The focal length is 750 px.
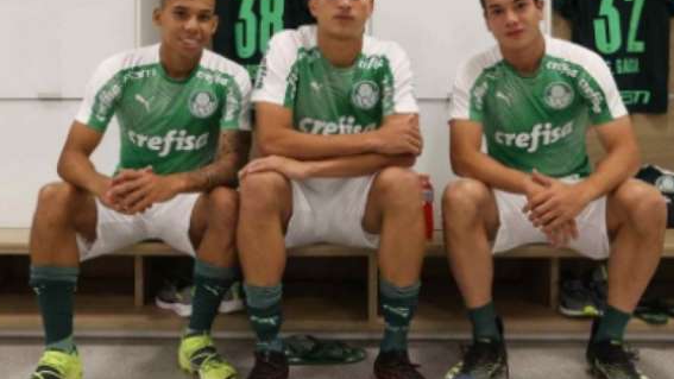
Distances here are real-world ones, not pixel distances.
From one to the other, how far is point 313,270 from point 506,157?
1.13 m

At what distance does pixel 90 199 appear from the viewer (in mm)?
2129

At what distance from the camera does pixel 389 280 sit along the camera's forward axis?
1972 mm

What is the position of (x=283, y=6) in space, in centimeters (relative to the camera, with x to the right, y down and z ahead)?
(-22, -76, 314)

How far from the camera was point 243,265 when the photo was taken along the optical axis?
1.97 m

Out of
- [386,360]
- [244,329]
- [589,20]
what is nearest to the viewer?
[386,360]

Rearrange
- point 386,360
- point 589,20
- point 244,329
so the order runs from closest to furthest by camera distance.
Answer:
1. point 386,360
2. point 244,329
3. point 589,20

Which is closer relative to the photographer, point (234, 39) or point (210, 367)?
point (210, 367)

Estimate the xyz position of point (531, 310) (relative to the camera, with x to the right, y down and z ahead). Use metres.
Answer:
(0.66, 0.41, 2.54)

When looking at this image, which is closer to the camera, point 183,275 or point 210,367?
point 210,367

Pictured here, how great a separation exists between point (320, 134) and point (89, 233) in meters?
0.71

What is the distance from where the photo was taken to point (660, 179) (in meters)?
2.86

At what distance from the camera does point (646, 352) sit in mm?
2340

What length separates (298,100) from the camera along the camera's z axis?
2.19m

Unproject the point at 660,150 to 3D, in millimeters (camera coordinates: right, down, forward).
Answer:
(1400, -170, 3207)

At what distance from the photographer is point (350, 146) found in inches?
80.3

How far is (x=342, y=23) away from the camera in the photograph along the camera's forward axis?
208cm

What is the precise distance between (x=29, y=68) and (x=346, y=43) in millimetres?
1348

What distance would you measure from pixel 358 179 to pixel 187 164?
533 mm

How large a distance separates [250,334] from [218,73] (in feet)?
2.82

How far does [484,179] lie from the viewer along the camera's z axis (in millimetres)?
2105

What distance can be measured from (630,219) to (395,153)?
2.16 ft
